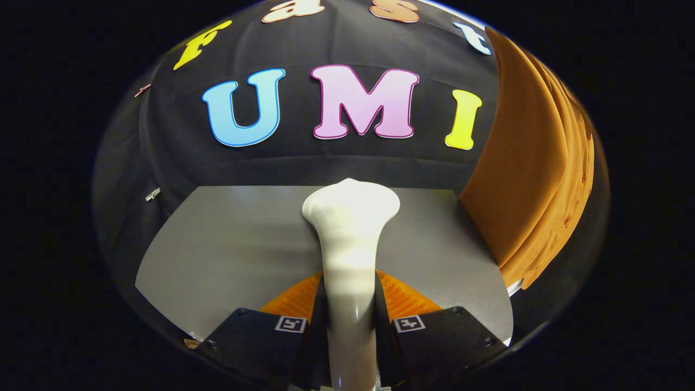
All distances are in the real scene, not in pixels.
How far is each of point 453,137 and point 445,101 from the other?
0.18 metres

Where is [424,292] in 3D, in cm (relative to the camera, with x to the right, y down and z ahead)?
(7.2, 10.2, 14.3)

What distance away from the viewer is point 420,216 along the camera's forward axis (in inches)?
9.08

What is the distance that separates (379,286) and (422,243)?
0.349ft

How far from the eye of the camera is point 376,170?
67.8 cm

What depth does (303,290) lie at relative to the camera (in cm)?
10.5

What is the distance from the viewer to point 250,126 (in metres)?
0.49

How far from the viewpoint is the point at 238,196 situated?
0.864 feet

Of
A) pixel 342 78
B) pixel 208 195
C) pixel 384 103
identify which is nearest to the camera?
pixel 208 195

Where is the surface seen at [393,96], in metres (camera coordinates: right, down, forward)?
(0.143, -0.408, 0.485)

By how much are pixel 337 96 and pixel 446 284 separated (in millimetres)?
606

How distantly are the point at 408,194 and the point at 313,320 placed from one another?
24.4cm

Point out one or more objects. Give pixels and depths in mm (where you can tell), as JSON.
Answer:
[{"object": "small pale clip", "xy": [153, 194]}, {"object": "orange garment", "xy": [529, 179]}, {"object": "black cloth wall", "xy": [179, 157]}, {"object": "grey tabletop", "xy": [233, 255], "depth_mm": 167}, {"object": "white garment steamer", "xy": [349, 238]}]

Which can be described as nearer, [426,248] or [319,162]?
[426,248]

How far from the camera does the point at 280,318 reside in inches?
2.46

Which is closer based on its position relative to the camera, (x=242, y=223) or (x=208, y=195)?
(x=242, y=223)

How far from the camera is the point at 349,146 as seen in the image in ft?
1.98

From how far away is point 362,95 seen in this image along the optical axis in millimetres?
477
